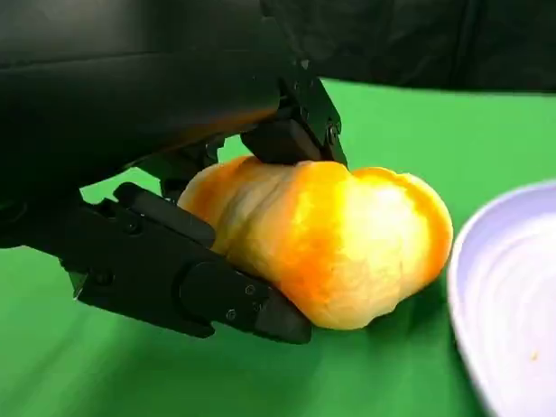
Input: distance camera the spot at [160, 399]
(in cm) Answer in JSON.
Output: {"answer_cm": 12.5}
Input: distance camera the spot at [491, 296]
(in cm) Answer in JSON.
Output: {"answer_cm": 14.3}
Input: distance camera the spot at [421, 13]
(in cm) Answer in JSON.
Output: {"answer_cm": 59.9}
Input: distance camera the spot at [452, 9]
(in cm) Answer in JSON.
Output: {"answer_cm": 58.1}
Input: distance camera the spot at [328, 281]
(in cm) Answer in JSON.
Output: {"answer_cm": 10.3}
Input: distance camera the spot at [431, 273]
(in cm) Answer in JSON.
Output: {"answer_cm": 12.5}
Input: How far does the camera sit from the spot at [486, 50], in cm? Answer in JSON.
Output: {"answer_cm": 60.3}
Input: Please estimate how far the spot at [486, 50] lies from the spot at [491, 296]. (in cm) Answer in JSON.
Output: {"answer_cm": 62.0}
